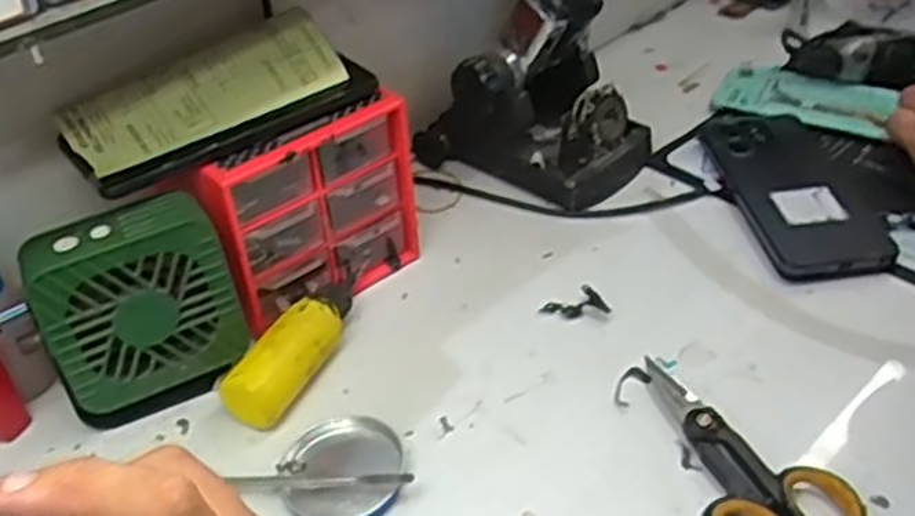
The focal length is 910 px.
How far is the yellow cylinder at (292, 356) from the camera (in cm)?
52.8
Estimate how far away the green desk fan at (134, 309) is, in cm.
49.9
